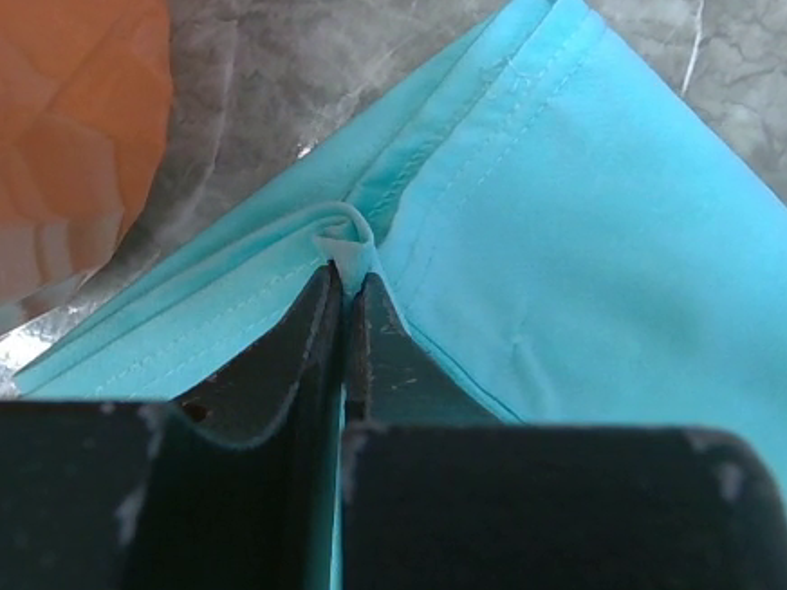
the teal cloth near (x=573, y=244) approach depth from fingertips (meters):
0.037
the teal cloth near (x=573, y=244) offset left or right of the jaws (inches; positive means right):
2.4
